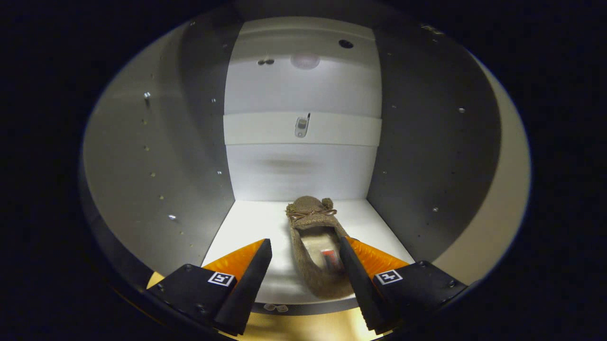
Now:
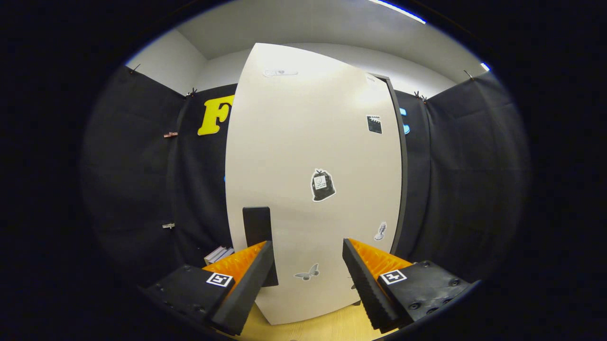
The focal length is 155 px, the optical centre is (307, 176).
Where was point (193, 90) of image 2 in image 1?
out of view
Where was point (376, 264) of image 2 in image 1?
on the gripper
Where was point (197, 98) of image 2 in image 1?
out of view
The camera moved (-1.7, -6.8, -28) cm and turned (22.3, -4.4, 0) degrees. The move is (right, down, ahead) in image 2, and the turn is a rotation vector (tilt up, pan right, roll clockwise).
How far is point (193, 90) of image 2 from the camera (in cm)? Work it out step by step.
In image 1: out of view, so can't triangulate
Depth ≈ 70.8 cm
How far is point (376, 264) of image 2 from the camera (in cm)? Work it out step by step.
In image 1: it moves with the camera, so can't triangulate
Depth ≈ 9.1 cm
